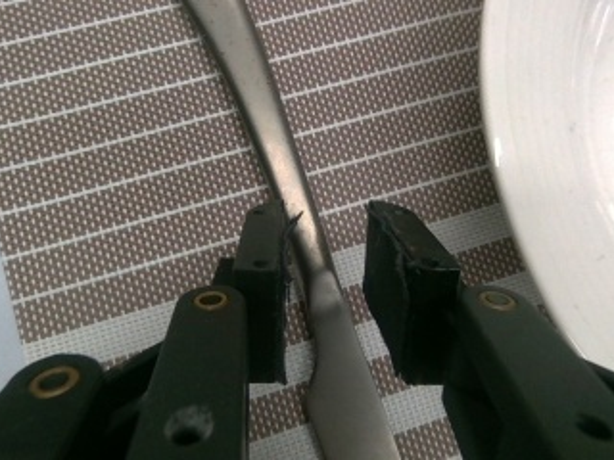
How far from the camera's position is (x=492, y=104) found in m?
0.098

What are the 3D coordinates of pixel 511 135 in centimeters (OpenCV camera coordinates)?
(4.7, -2.2, 9.9)

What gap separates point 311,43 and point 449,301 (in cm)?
9.5

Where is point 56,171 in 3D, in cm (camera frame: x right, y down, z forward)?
(-7.5, -1.8, 12.0)

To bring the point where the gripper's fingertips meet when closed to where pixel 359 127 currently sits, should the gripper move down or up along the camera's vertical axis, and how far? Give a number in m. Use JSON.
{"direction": "up", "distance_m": 0.034}

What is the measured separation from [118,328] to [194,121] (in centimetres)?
6.6

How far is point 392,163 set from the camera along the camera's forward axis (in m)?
0.132

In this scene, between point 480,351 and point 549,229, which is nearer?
point 480,351

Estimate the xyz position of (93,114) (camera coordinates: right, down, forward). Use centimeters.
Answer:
(-6.5, -3.5, 12.3)

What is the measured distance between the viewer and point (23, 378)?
0.184 ft

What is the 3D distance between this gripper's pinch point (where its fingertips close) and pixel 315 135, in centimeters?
3.7

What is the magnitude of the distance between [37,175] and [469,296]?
0.397 ft

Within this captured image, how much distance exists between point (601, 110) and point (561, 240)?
5.7 cm

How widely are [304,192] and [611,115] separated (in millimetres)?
97

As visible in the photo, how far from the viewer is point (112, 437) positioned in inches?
2.34

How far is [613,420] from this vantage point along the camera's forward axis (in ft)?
0.165

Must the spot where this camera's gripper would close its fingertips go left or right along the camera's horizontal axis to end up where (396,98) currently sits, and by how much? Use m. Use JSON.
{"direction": "right", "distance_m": 0.025}

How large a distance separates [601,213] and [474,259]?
3.5cm

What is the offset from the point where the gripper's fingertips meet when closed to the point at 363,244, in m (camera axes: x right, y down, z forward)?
(0.014, 0.002, 0.017)

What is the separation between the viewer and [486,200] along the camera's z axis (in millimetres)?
134

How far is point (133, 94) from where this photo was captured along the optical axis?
4.93 inches

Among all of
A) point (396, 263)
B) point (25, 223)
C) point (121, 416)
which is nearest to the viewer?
point (121, 416)

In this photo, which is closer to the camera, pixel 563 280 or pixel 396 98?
pixel 563 280

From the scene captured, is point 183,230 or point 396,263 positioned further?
point 183,230

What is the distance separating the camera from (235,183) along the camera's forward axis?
0.413ft

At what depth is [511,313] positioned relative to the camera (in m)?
0.071

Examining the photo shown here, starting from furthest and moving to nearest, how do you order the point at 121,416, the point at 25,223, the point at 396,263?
1. the point at 25,223
2. the point at 396,263
3. the point at 121,416
